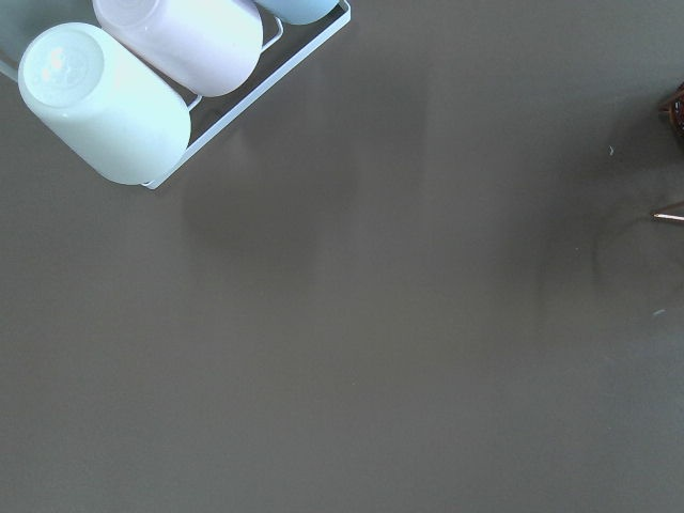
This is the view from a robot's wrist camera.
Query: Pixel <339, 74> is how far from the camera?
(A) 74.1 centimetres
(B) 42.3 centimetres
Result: (B)
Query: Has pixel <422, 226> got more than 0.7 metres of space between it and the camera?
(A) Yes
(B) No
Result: (B)
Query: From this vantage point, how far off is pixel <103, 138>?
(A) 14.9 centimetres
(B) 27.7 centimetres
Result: (B)
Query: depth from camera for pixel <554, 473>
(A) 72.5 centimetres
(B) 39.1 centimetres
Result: (B)
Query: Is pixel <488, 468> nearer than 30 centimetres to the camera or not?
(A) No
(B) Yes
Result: (A)
